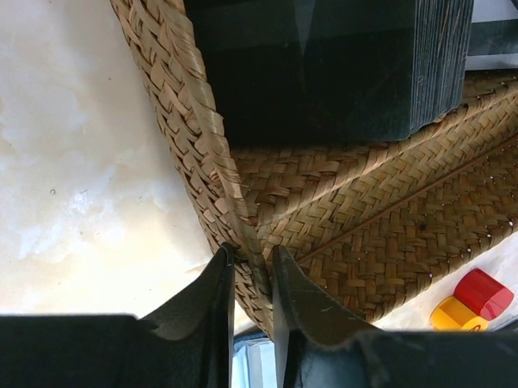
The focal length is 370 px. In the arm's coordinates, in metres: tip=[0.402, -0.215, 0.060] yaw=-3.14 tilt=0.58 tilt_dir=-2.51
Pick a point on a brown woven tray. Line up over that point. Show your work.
Brown woven tray: at (385, 212)
Spot straight below the gripper: (210, 204)
Gap right in the picture ≈ 0.110 m
Gap up in the picture ≈ -0.029 m
Picture right, in the arm's axes = (cos(yaw), sin(yaw)) = (cos(-3.14), sin(-3.14)) = (-1.000, -0.002)
Picture up, in the arm's axes = (-sin(yaw), cos(yaw)) = (0.002, -1.000)
Move = gap right * picture right + gap up * picture up = 0.110 * (-1.000, -0.002) + (-0.029) * (0.002, -1.000) = (-0.110, 0.029) m
Goal = tip + move = (0.402, -0.215) + (-0.110, 0.029) = (0.292, -0.186) m
Length of the move = sqrt((-0.110)^2 + 0.029^2) = 0.114 m
Lined up before moving (within 0.02 m)? 0.114 >= 0.02, so no
